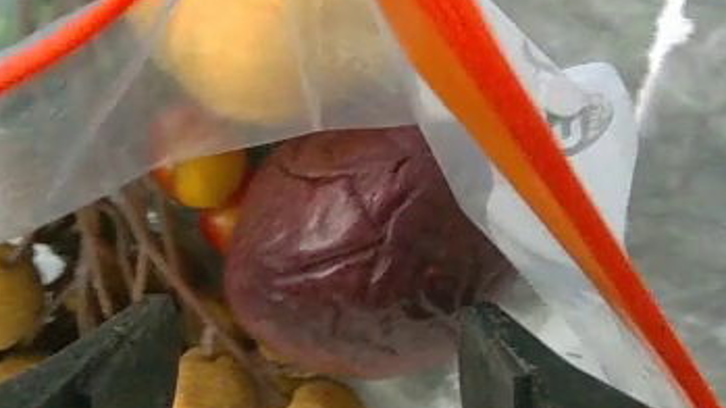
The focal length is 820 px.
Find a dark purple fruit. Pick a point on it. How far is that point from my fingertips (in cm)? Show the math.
Where the fingertips would meet: at (331, 309), depth ≈ 14.9 cm
Dark purple fruit: at (356, 244), depth ≈ 15.7 cm
Ahead = object depth - fingertip depth = 15.7 - 14.9 = 0.8 cm
Right of the fingertips ≈ 0.5 cm
Down from the fingertips ≈ -1.2 cm
Total distance = sqrt(ahead^2 + right^2 + down^2) = sqrt(0.8^2 + 0.5^2 + (-1.2)^2) = 1.5 cm
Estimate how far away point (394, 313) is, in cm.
15.9
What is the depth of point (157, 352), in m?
0.137
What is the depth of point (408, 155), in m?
0.158
